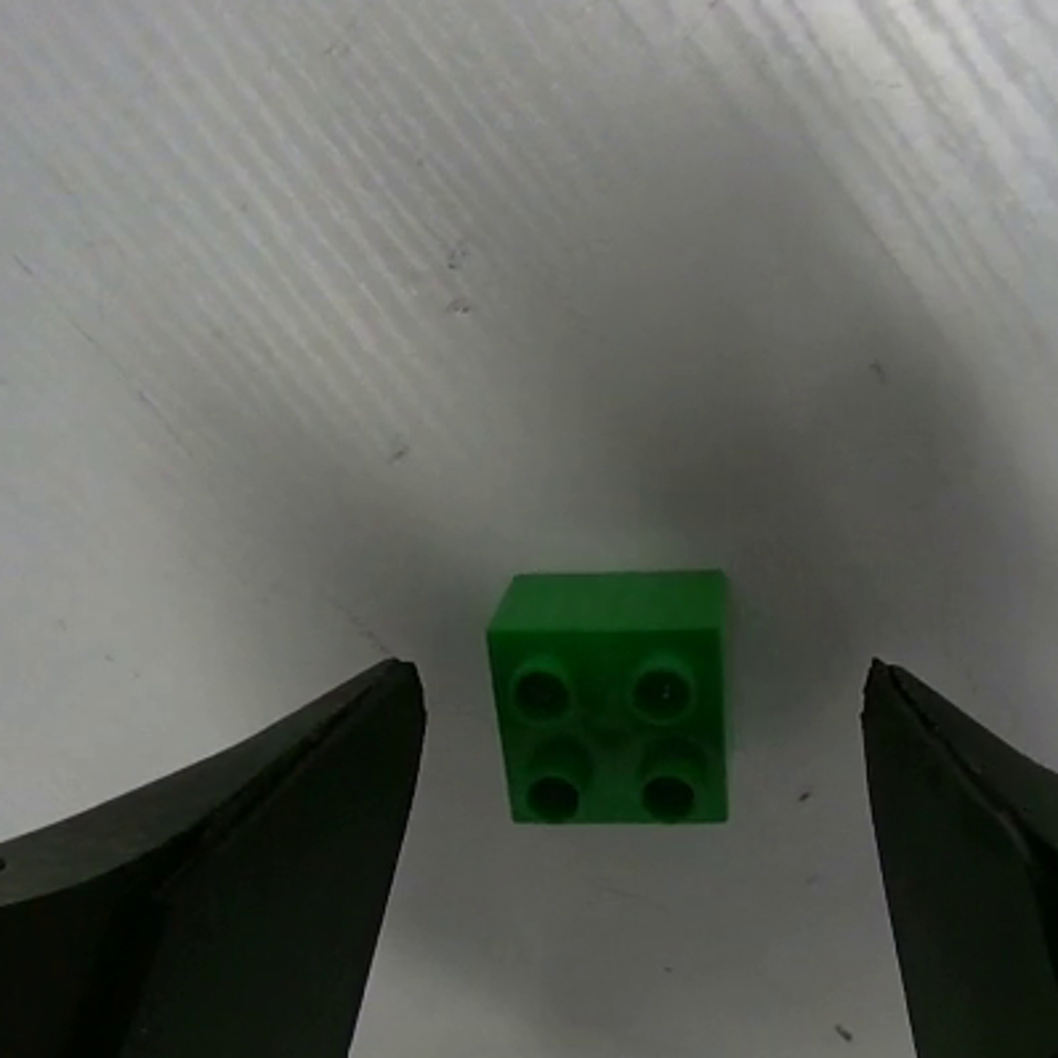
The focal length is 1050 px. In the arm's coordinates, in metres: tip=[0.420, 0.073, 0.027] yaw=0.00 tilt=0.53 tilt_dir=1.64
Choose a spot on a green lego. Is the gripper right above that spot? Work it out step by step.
Green lego: pixel (612, 697)
Where the gripper would land: (640, 687)
Error right in the picture ≈ -0.004 m
Error up in the picture ≈ 0.002 m
Picture right, in the arm's axes = (cos(yaw), sin(yaw)) = (cos(0.00), sin(0.00)) = (1.000, 0.000)
Picture up, in the arm's axes = (-sin(yaw), cos(yaw)) = (0.000, 1.000)
Move = error right × picture right + error up × picture up = -0.004 × (1.000, 0.000) + 0.002 × (0.000, 1.000) = (-0.004, 0.002) m
New position = tip + move = (0.420, 0.073) + (-0.004, 0.002) = (0.416, 0.075) m
Length of the move = √((-0.004)² + 0.002²) = 0.004 m
Lined up (within 0.02 m)? 0.004 < 0.02, so yes
